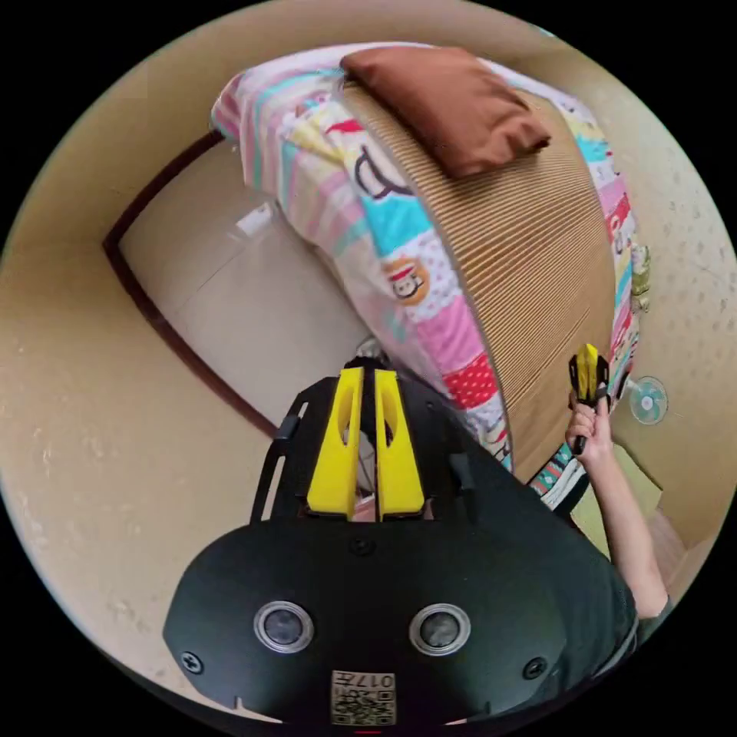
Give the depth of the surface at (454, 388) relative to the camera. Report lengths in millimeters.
I'd say 398 mm.

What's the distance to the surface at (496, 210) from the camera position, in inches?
I'd estimate 10.5 in.

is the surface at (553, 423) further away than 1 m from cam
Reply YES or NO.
NO.

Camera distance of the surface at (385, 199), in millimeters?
218 mm from the camera.

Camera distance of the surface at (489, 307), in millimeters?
Somewhere near 333 mm.

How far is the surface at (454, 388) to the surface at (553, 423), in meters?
Roughly 0.585 m.

